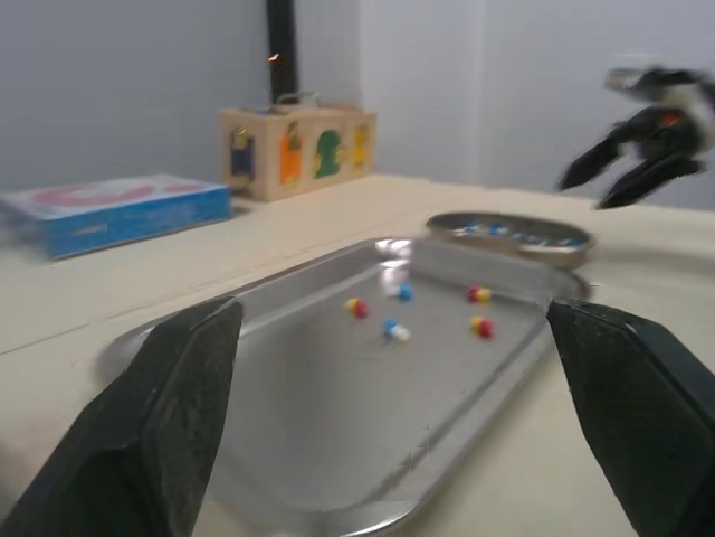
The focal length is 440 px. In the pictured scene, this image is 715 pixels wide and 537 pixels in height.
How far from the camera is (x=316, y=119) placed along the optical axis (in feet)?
2.328

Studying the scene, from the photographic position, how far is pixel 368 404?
0.236 meters

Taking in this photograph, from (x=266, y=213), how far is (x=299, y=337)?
1.139ft

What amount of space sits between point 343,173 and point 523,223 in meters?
0.398

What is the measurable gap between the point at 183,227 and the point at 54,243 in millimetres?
140

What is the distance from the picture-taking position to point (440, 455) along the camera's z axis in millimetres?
174

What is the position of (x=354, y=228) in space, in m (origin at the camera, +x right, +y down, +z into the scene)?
(-0.009, -0.047, 0.539)

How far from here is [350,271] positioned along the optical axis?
1.290 feet

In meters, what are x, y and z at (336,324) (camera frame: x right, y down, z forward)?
(-0.018, 0.041, 0.320)

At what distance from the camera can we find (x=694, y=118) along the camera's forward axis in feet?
1.197

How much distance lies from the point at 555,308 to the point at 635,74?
1.316 ft

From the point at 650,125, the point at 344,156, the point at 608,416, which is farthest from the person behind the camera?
the point at 344,156

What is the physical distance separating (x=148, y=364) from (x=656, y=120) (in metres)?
0.447

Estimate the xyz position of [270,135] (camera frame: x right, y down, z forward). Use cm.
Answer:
(-13.3, -19.2, 64.1)

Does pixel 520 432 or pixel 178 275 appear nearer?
pixel 520 432

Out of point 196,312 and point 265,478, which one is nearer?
point 196,312

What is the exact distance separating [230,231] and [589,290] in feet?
1.327

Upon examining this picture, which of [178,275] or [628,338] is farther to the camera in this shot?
[178,275]

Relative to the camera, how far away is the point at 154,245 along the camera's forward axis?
497 millimetres

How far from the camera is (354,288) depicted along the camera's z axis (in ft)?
1.247

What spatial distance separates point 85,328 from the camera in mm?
313

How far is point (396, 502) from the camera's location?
0.154 meters

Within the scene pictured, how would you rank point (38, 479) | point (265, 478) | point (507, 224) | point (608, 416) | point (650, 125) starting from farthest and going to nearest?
point (507, 224), point (650, 125), point (265, 478), point (608, 416), point (38, 479)
